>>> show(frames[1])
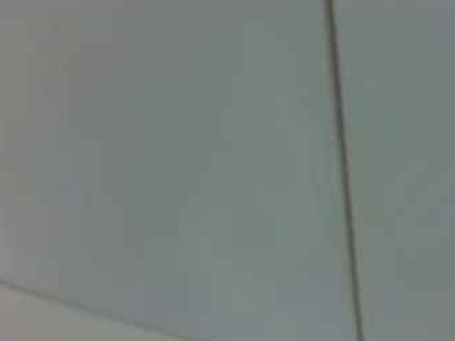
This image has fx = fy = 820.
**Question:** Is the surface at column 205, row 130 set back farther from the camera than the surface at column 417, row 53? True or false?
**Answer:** True

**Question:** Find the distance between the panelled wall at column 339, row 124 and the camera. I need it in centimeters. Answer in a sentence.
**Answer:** From the viewpoint of this photo, the panelled wall at column 339, row 124 is 33.4 centimetres away.

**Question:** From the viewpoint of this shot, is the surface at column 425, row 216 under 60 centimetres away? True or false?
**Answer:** True

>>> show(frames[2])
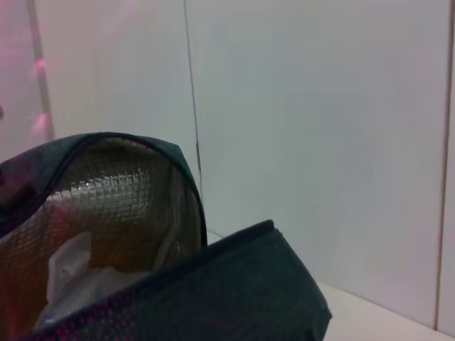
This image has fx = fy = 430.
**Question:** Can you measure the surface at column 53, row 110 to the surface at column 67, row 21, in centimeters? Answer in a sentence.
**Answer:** A straight line from the surface at column 53, row 110 to the surface at column 67, row 21 would be 30.2 centimetres long.

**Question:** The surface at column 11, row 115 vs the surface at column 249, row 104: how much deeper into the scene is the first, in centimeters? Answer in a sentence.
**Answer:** The depth of the surface at column 11, row 115 exceeds that of the surface at column 249, row 104 by 72.7 centimetres.

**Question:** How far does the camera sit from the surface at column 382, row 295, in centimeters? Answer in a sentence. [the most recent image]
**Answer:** The estimated depth of the surface at column 382, row 295 from the camera is 42.2 centimetres.

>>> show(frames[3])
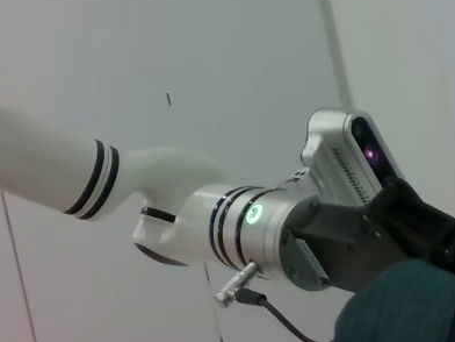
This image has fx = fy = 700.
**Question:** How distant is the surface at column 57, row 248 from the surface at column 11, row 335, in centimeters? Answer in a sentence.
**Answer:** The actual distance between the surface at column 11, row 335 and the surface at column 57, row 248 is close to 18.4 centimetres.

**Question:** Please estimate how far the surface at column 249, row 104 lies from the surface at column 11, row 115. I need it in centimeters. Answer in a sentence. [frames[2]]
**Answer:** The estimated distance from the surface at column 11, row 115 to the surface at column 249, row 104 is 97.7 centimetres.

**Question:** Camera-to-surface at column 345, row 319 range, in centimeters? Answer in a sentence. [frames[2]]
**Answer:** In camera coordinates, the surface at column 345, row 319 has a depth of 41.1 centimetres.

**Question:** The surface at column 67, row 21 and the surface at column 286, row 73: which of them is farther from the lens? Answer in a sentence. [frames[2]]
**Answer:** From the camera's viewpoint, the farther of the surface at column 67, row 21 and the surface at column 286, row 73 is the surface at column 67, row 21.

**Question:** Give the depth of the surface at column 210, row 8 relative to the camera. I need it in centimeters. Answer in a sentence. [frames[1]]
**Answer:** The z-distance from the camera to the surface at column 210, row 8 is 35.3 centimetres.

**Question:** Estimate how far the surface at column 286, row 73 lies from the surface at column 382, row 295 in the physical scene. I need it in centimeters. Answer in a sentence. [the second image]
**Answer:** The real-world distance between the surface at column 382, row 295 and the surface at column 286, row 73 is approximately 24.1 centimetres.

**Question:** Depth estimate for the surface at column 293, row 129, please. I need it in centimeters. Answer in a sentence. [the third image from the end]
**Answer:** The distance between the lens and the surface at column 293, row 129 is 35.0 centimetres.

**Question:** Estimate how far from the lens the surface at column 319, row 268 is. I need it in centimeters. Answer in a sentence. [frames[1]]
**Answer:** The distance from the camera to the surface at column 319, row 268 is 37.1 centimetres.

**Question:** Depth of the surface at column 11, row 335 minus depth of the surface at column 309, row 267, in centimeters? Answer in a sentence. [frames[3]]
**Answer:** Relative to the camera, the surface at column 11, row 335 is deeper than the surface at column 309, row 267 by 104.9 centimetres.

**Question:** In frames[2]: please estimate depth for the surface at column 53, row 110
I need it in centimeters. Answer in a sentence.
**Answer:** The range from the camera to the surface at column 53, row 110 is 116.5 centimetres.

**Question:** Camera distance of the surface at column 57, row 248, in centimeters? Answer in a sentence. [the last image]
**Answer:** From where the picture was taken, the surface at column 57, row 248 is about 141.3 centimetres away.

